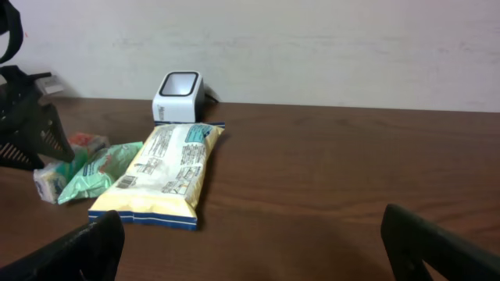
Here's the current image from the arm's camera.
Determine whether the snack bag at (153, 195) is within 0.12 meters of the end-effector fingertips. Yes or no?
no

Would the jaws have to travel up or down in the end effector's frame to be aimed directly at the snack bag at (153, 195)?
down

